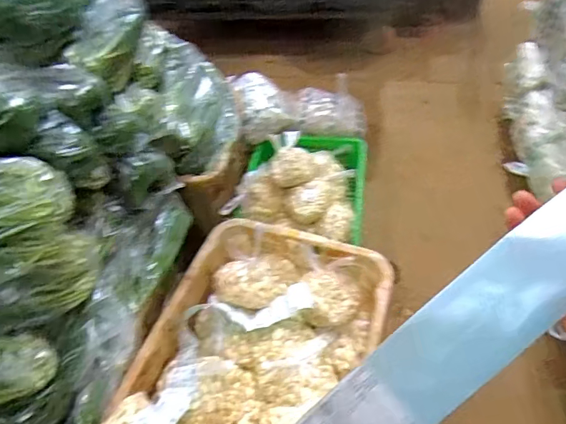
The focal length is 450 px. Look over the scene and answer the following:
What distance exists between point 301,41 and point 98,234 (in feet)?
5.316

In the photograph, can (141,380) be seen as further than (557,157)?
No

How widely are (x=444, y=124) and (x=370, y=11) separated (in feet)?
2.349

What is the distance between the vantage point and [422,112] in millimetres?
1867

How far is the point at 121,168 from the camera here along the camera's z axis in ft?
3.303

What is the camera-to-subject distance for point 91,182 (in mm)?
945

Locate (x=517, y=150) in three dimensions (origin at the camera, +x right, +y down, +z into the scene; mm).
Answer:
(802, -211, 1525)

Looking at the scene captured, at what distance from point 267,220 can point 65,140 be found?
2.268 feet

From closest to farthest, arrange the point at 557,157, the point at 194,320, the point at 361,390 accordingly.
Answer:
1. the point at 361,390
2. the point at 194,320
3. the point at 557,157

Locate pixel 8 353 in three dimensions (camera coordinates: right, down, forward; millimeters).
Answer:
(-467, 241, 758)

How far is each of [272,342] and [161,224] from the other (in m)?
0.402

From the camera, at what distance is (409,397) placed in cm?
34.7

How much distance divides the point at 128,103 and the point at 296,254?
0.579m

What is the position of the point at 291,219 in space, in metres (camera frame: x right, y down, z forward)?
(0.026, 0.024, 1.426)

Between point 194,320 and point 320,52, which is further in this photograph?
point 320,52

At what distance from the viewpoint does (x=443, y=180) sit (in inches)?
69.78

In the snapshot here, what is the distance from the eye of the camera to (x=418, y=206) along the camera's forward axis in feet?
5.776

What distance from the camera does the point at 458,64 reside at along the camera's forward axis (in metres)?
2.233

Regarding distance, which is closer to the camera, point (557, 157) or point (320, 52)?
point (557, 157)

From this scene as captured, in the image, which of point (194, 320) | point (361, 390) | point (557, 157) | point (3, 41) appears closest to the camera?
point (361, 390)

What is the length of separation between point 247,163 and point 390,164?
602 millimetres

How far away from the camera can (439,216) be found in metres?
1.730

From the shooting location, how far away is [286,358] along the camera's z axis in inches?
39.70
